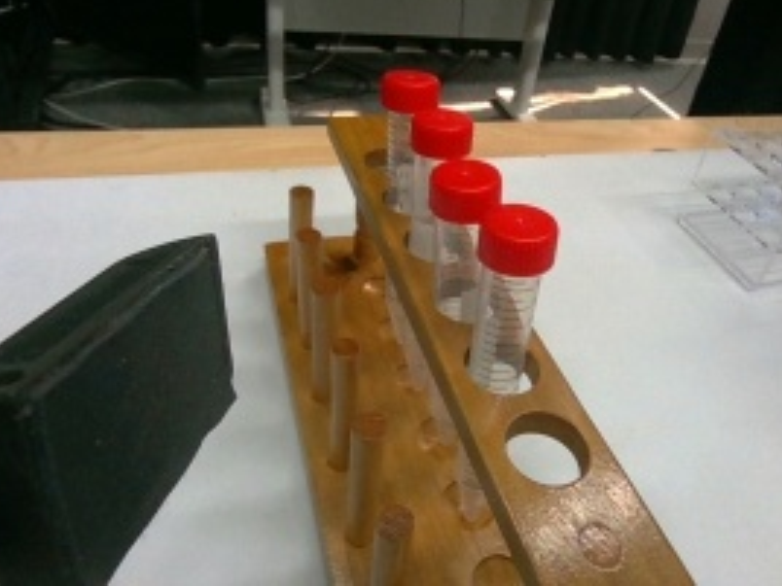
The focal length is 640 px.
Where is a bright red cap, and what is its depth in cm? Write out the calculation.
Position in the image: (442, 126)
Edges: (412, 134), (471, 134)
Size in the image = 471 - 412 = 59 px
Actual size: about 1.9 cm
Distance = focal length * actual size / size in the image = 640 * 1.9 / 59 = 20.6 cm
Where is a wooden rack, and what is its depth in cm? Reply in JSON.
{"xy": [576, 534], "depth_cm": 14.8}
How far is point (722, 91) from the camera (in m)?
1.628
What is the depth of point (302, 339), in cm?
27.1
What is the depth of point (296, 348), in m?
0.272
